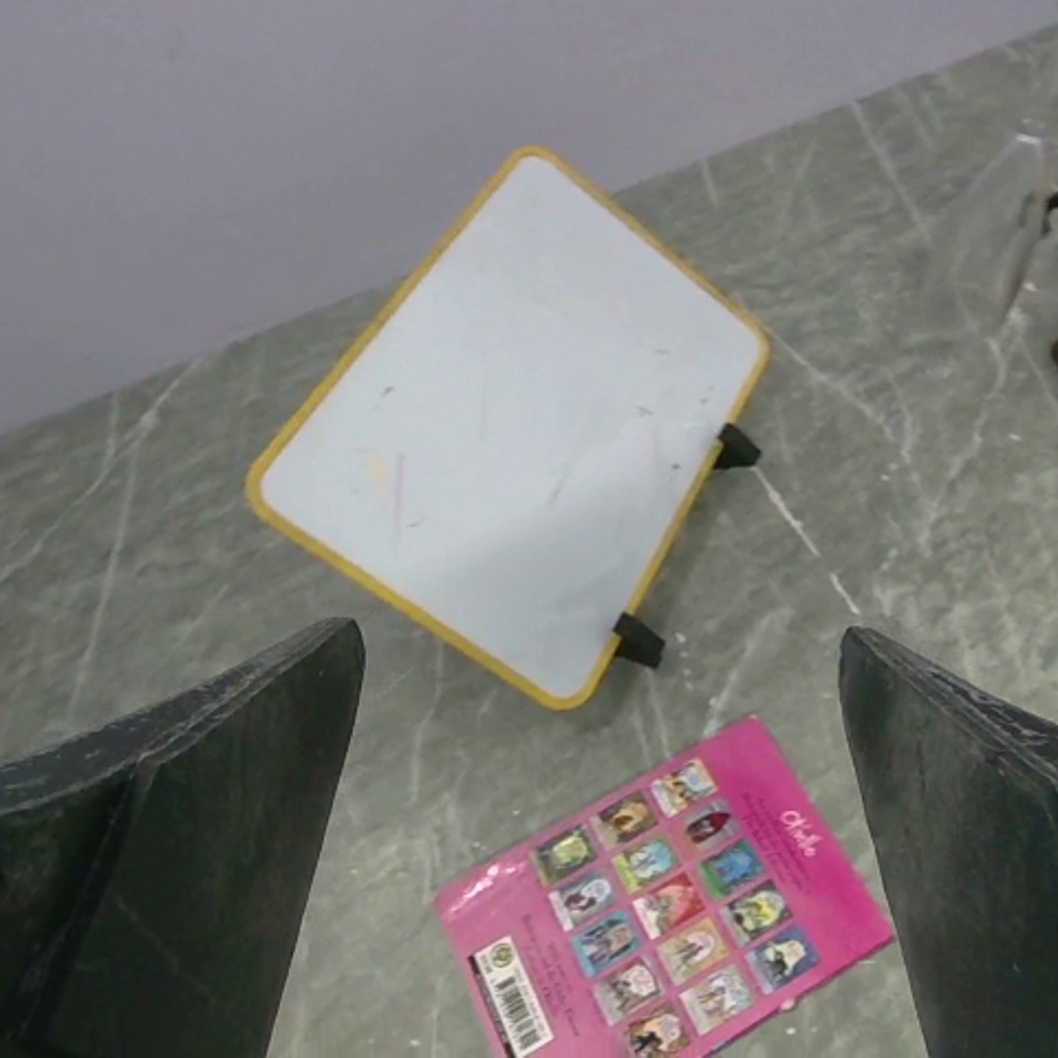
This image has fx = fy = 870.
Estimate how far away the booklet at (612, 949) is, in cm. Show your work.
Real size ≈ 19.7 cm
Edges: (483, 1022), (827, 829)
Size in the image = √((827 - 483)² + (1022 - 829)²) = 394 px
Depth = focal length × real size / size in the image = 870 × 19.7 / 394 = 43.5 cm
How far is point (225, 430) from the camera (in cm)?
62.6
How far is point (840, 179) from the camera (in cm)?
70.6
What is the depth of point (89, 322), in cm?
60.8
